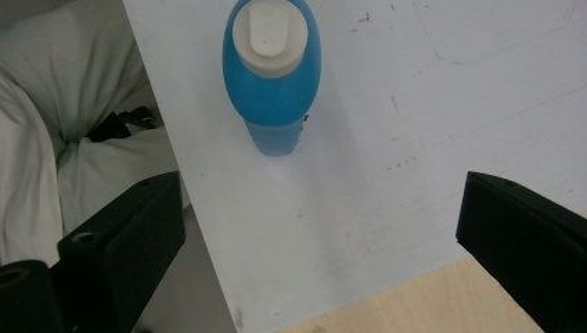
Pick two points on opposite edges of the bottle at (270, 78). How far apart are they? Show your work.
Actual span ≈ 4.8 cm
Opposite edges: (224, 78), (319, 78)
Span in the image = 319 - 224 = 95 px
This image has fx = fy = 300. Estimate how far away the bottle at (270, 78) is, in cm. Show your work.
Depth = focal length * actual span / span in the image = 300 * 4.8 / 95 = 15.2 cm
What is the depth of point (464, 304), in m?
0.321
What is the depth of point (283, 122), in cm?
16.3
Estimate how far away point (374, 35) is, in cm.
32.7
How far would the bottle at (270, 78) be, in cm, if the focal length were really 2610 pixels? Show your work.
Depth = focal length * actual span / span in the image = 2610 * 4.8 / 95 = 131.9 cm
